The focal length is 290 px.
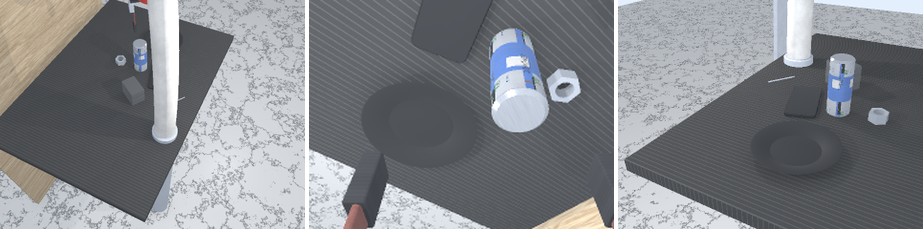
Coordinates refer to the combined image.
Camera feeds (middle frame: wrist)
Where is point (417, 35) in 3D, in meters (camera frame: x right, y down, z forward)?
(-0.052, -0.095, 0.354)

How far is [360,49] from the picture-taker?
382mm

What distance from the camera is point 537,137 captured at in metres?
0.462

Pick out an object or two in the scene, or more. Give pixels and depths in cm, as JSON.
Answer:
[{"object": "nut", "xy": [566, 91], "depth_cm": 39.0}, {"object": "can", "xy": [516, 82], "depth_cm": 25.5}]

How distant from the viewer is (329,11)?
353 mm

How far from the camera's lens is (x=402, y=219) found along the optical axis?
2.223 m

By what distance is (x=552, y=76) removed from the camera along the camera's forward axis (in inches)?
15.04

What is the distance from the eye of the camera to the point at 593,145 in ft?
1.524

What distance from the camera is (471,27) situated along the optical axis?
0.343 m

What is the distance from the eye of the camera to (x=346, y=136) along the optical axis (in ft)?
1.593
